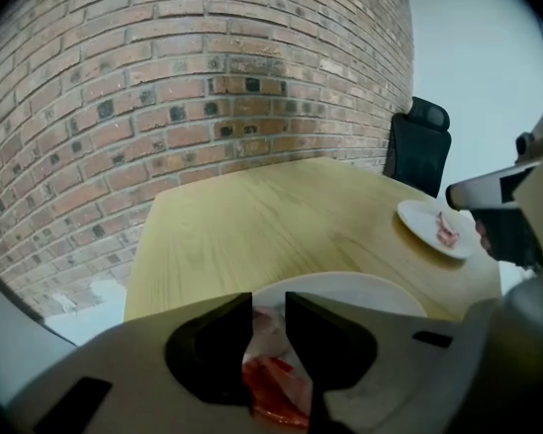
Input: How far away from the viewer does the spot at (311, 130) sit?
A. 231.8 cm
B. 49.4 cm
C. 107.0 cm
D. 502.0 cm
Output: B
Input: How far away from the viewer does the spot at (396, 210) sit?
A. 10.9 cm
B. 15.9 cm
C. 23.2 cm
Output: C
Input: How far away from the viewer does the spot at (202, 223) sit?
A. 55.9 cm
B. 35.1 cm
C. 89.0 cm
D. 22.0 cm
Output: D
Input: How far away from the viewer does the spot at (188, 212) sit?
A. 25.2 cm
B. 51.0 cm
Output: A
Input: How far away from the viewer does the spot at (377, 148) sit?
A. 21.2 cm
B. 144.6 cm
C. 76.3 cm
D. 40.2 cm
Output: C
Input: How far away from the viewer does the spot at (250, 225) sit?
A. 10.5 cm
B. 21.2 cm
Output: B
